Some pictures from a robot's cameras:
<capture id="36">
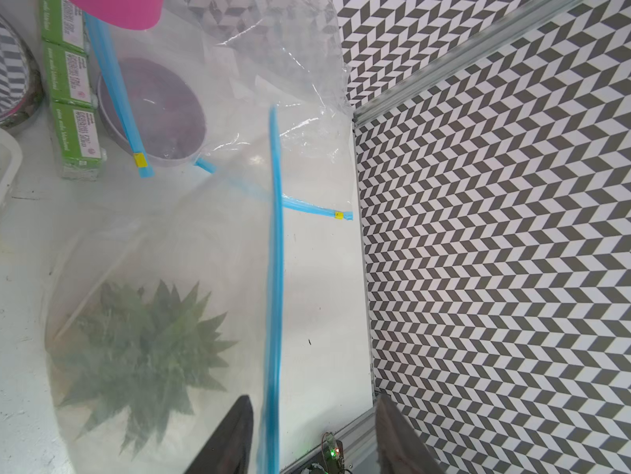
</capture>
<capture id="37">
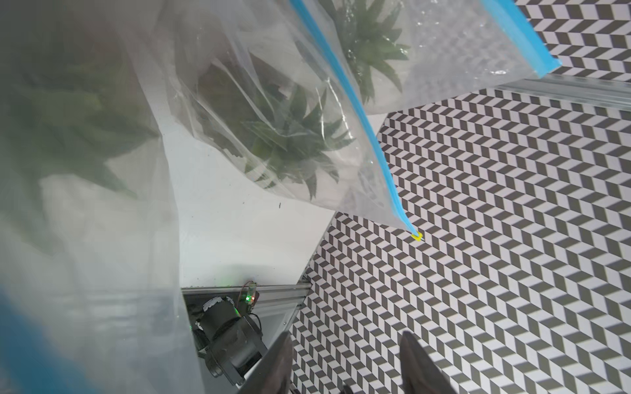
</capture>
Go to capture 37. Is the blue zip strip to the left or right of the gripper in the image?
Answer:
Right.
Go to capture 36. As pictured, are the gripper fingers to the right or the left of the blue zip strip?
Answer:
Right.
